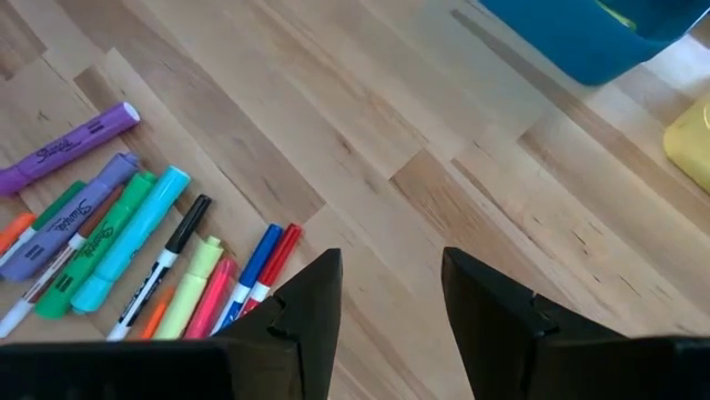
**Which sits nearest the claw tips: the yellow marker @ (208, 255) or the blue bin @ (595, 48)? Answer in a sentence.**
That's the yellow marker.

**Which sits nearest the claw tips: the red marker @ (272, 270) or the purple marker @ (28, 260)? Answer in a sentence.**
That's the red marker.

